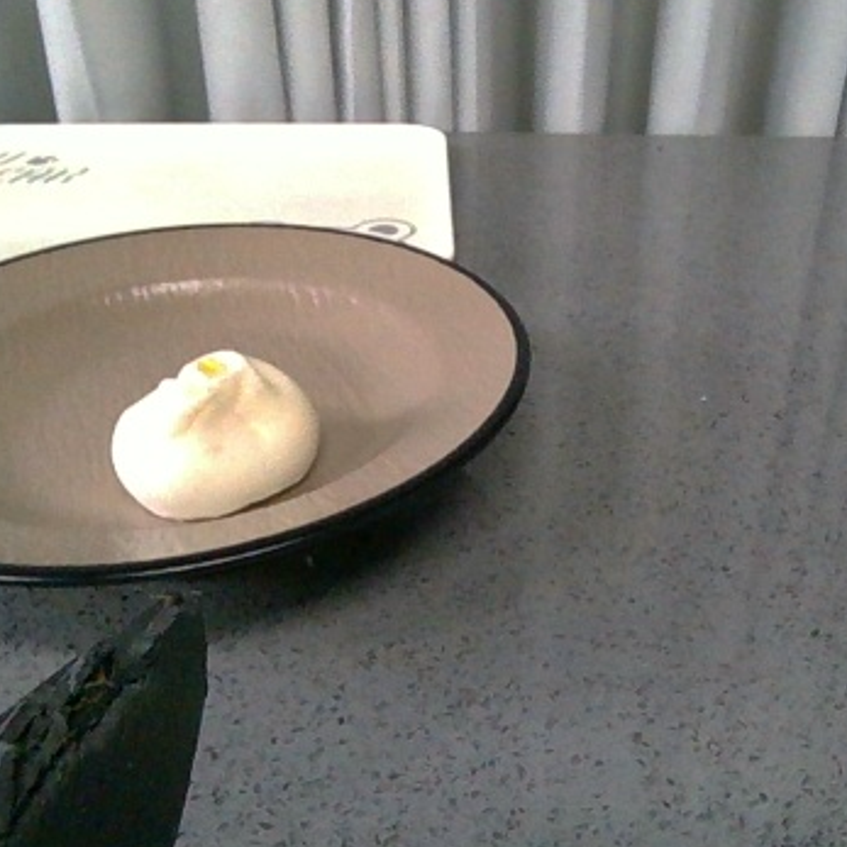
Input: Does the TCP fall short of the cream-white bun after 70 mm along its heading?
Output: Yes.
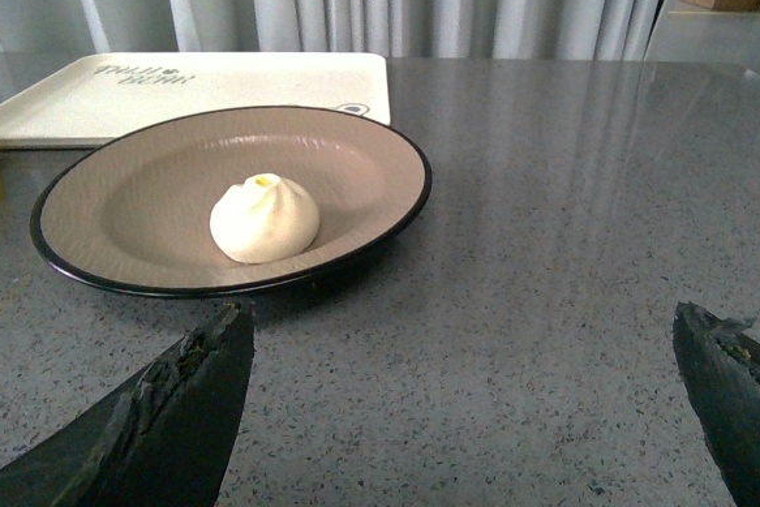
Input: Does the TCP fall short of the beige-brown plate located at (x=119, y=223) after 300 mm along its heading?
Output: No.
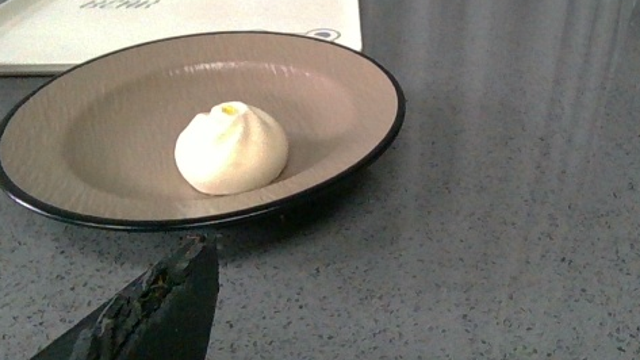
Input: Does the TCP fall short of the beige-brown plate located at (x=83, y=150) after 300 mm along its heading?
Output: No.
